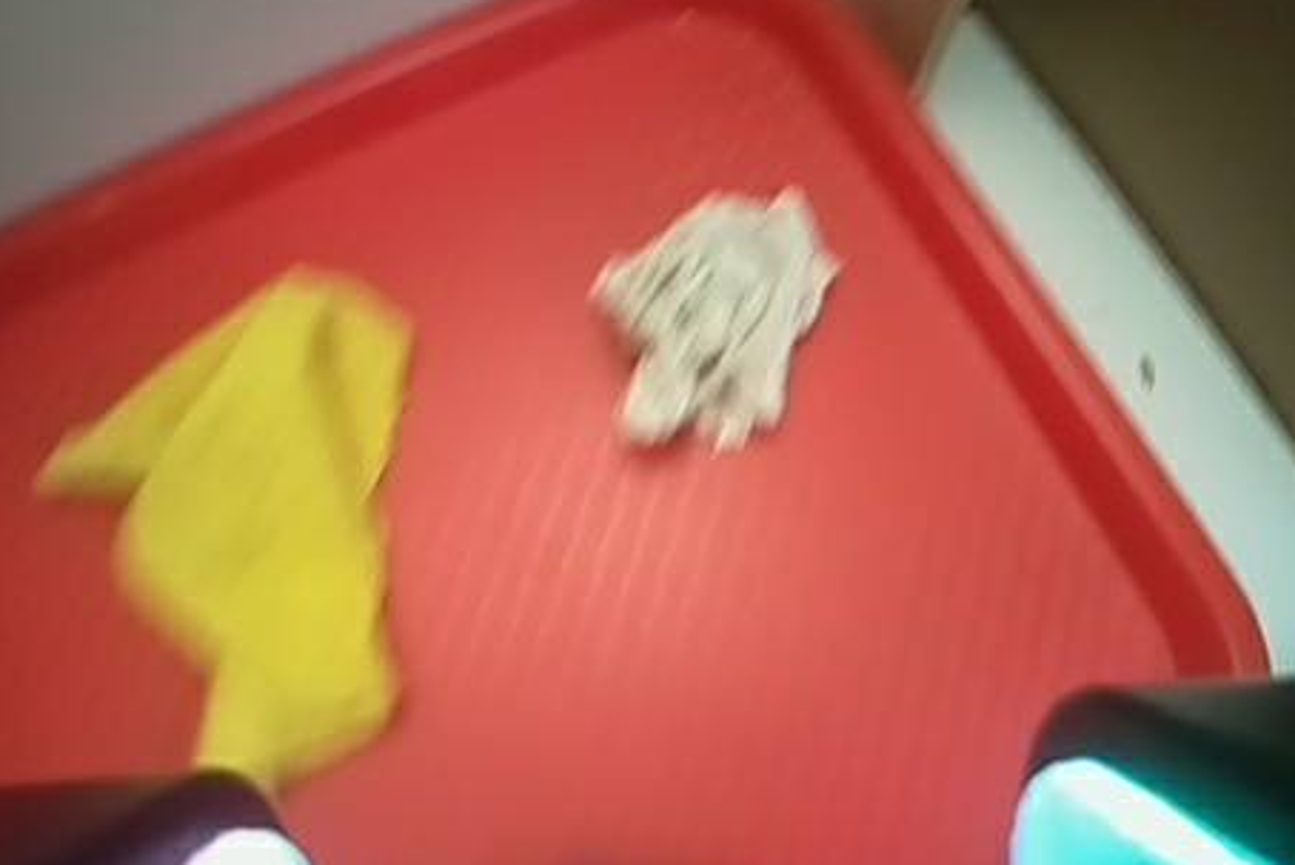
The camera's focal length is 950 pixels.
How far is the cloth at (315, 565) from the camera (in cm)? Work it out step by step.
True size ≈ 11.1 cm
Edge pixels: (186, 344), (395, 702)
Apparent size = √((395 − 186)² + (702 − 344)²) = 415 px
Distance from the camera = focal length × true size / apparent size = 950 × 11.1 / 415 = 25.4 cm
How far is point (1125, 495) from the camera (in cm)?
24.6
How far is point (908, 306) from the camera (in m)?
0.271
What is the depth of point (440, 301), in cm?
26.8
